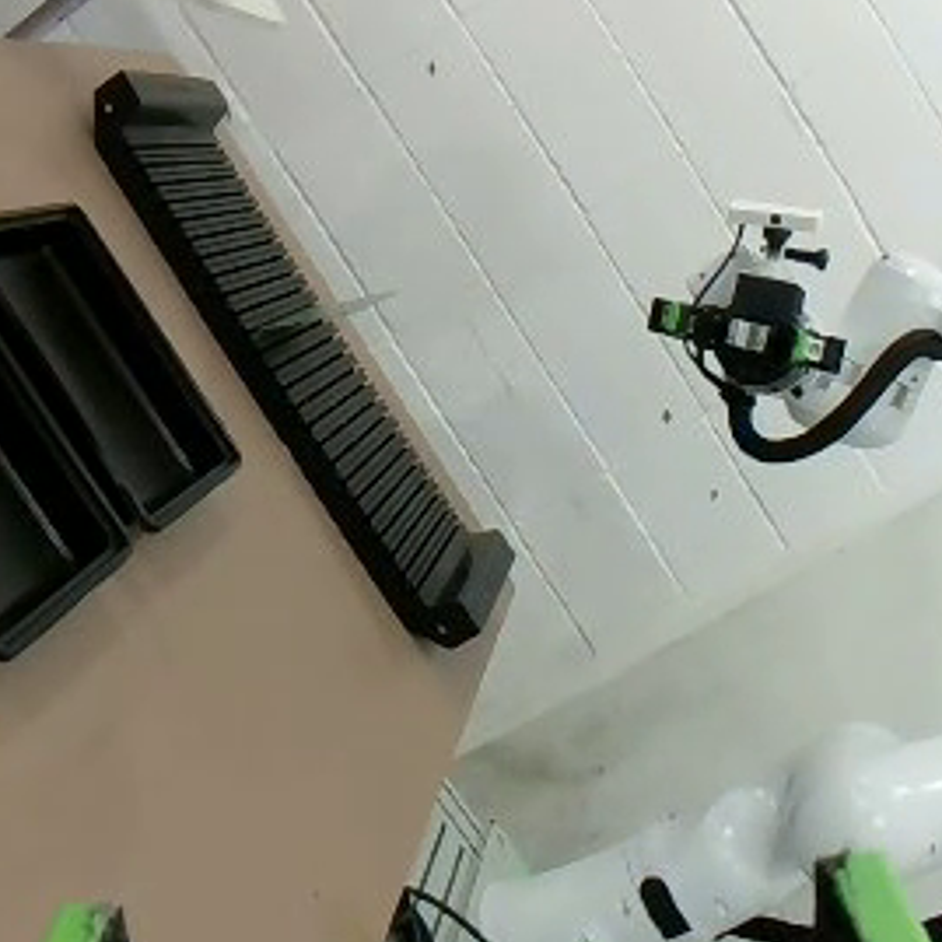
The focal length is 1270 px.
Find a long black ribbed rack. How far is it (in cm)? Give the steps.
Location: (439, 569)
Endpoints: (127, 74), (482, 628)
Apparent span = √((482 - 127)² + (628 - 74)²) = 658 px
Real span ≈ 47.3 cm
Depth = focal length · real span / apparent span = 1270 · 47.3 / 658 = 91.3 cm
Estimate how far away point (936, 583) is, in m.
1.94
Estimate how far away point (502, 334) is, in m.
2.03
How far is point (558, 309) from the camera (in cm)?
200.1
